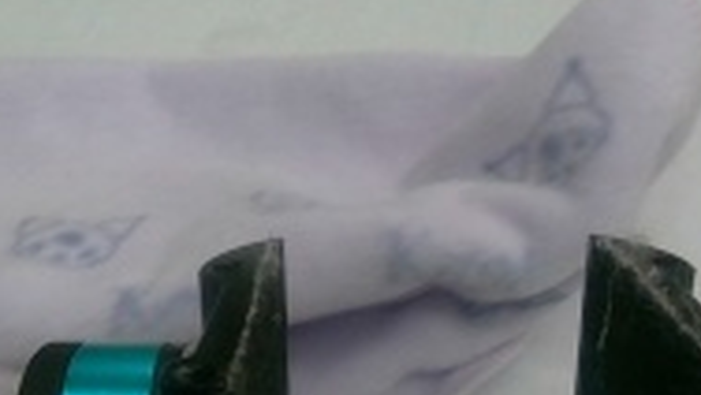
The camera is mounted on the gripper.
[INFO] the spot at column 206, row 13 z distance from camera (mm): 269
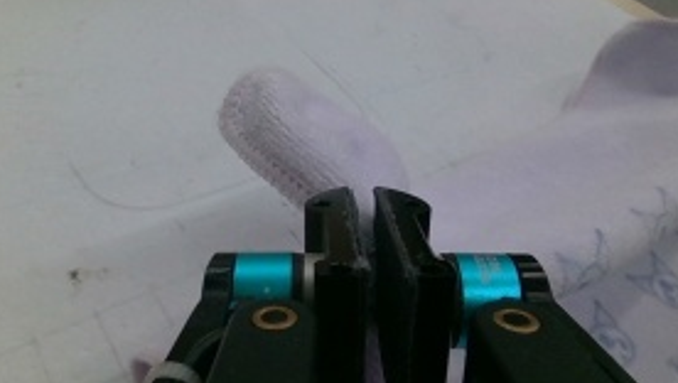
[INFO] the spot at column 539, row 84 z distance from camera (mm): 349
